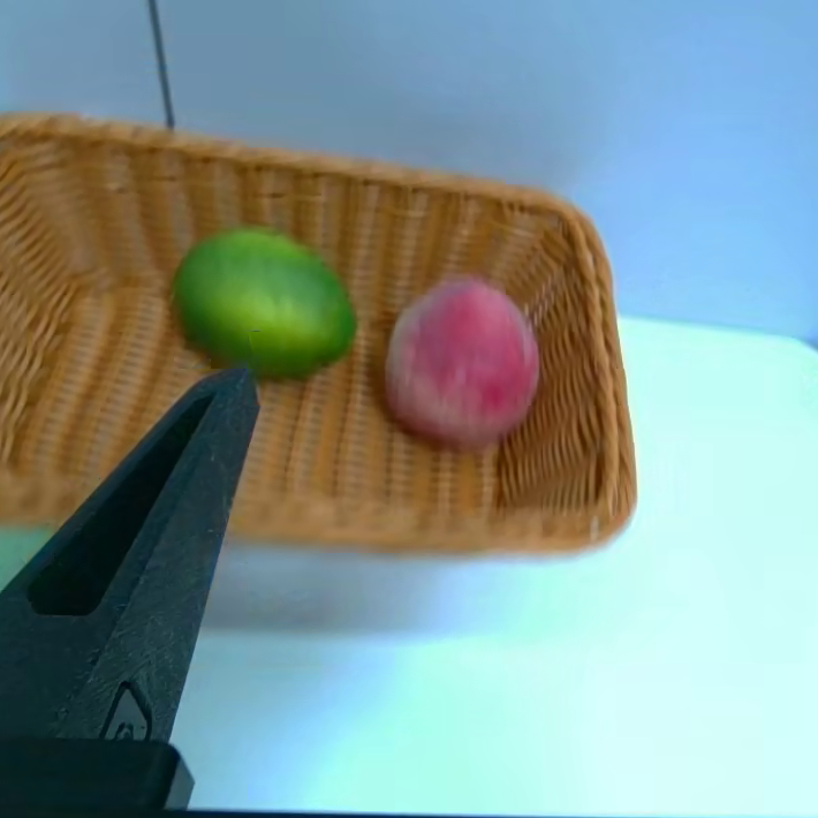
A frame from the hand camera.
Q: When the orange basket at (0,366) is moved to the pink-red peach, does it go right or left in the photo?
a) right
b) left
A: a) right
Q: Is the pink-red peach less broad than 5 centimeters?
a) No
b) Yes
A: a) No
